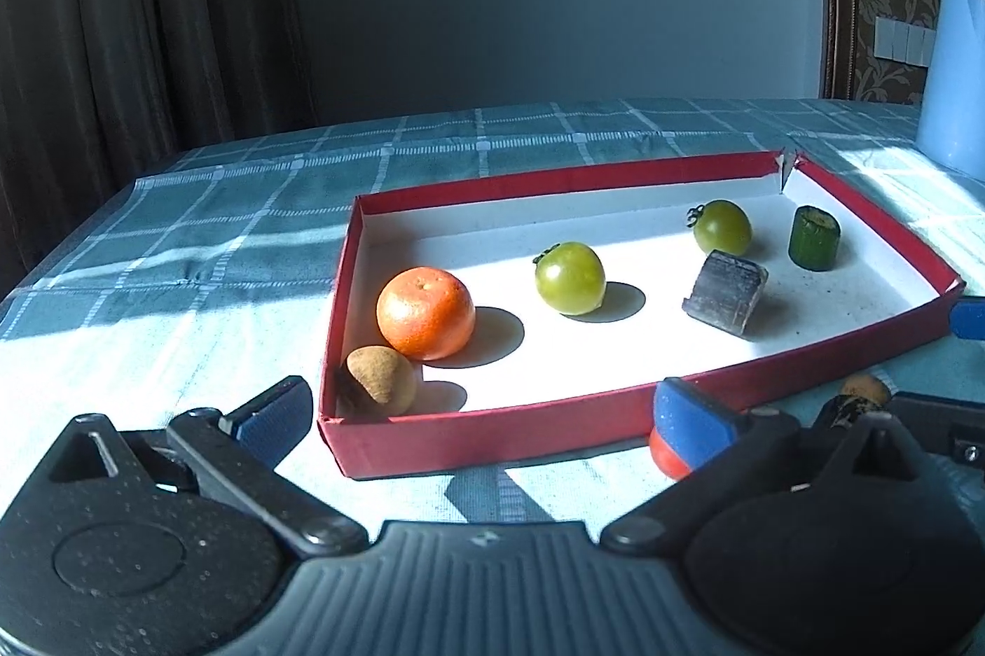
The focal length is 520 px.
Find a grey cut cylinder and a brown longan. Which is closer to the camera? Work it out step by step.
Grey cut cylinder: pixel (725, 291), depth ~ 21.9 cm
Brown longan: pixel (378, 384), depth ~ 18.9 cm
Comparison: 18.9 < 21.9
Closer to the camera: brown longan
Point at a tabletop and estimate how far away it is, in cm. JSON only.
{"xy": [149, 258], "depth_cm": 34.3}
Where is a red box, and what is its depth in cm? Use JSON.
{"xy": [499, 426], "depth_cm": 16.5}
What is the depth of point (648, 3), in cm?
99.4
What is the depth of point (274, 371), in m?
0.23
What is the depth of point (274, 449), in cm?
10.6
